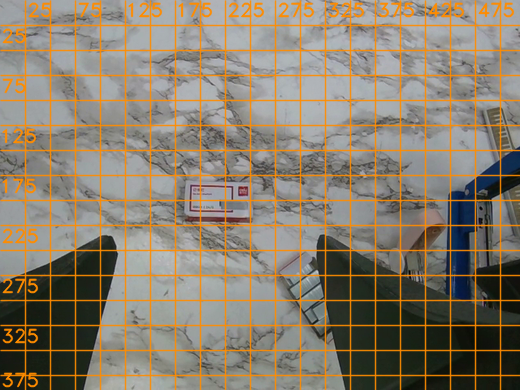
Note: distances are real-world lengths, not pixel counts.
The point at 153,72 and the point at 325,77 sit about 0.20m from each other.
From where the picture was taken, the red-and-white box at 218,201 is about 0.35m away.
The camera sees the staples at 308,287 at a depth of 0.35m.
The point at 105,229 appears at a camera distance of 0.34m.
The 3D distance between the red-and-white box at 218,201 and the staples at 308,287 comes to 0.12m.
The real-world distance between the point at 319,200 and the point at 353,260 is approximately 0.27m.
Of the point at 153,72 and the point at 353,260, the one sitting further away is the point at 153,72.
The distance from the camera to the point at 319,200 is 0.38m.
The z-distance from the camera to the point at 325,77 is 0.41m.
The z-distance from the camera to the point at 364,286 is 0.10m.
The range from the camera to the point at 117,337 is 0.32m.
